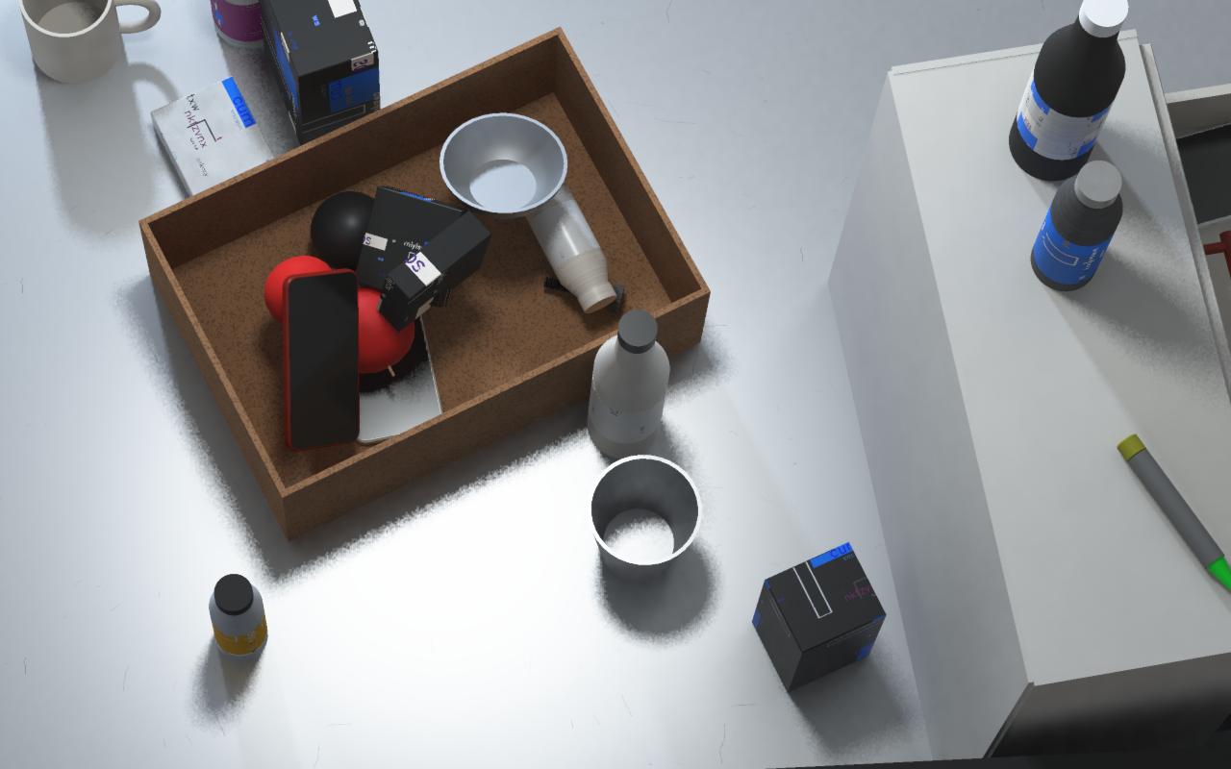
Okay, the mug at x=80, y=35 versus the bottle at x=1078, y=227: which one's closer to the camera? Answer: bottle
Range to the point at x=927, y=662? [m] Leave out the unit. Answer: 2.85
The point at x=1073, y=120 — depth? [m] Leave out the unit. Answer: 2.49
distance from camera to the point at x=257, y=373? [m] Leave out the unit. Answer: 2.97
what is distance of the point at x=322, y=191 to the camera
[m] Leave out the unit. Answer: 3.01
Report the depth value at the point at x=136, y=453. [m] Leave out the unit. Answer: 2.95
